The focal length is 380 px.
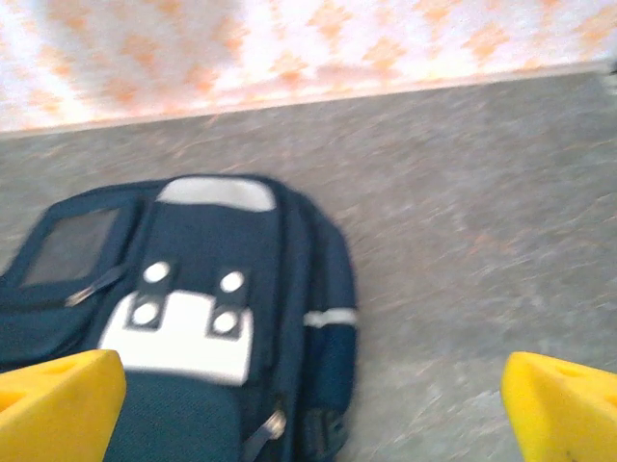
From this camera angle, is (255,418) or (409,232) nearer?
(255,418)

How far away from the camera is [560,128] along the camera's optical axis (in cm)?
46.4

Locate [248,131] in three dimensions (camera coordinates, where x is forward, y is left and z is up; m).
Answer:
(0.556, 0.095, 0.143)

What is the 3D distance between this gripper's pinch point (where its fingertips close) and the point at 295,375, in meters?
0.213

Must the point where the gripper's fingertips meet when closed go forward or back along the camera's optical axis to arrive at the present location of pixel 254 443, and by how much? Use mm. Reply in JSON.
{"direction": "forward", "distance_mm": 159}

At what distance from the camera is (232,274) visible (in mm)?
312

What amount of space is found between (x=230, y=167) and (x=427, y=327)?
0.328 m

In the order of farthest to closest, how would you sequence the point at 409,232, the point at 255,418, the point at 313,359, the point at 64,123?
the point at 64,123
the point at 409,232
the point at 313,359
the point at 255,418

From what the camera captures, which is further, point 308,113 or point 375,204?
point 308,113

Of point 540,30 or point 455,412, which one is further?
point 540,30

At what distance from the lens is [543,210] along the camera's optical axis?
1.321ft

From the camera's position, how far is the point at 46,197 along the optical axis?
0.549 meters

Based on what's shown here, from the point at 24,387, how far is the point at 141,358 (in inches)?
8.68

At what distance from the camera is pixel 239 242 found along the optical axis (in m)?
0.330

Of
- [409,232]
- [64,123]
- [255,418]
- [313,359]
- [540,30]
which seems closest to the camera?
[255,418]

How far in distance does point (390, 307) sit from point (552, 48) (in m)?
0.455

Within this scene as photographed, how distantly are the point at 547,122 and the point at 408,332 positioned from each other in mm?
332

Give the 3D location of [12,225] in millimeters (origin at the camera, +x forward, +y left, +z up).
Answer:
(526, 424, 3)

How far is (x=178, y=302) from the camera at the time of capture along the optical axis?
0.296 metres

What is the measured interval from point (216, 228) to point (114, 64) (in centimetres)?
41.2

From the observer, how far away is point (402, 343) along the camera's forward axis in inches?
13.77

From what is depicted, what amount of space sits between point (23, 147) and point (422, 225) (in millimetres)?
662

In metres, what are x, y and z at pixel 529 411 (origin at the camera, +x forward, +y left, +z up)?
(0.083, -0.048, -0.041)

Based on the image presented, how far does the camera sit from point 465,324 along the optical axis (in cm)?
35.0

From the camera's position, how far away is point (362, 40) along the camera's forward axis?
53.2 cm

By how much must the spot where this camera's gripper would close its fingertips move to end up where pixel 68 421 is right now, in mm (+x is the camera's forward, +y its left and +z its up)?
(-19, 49, -3)

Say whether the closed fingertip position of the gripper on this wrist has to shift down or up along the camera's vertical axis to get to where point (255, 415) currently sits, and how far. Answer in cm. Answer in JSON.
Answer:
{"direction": "down", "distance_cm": 9.9}
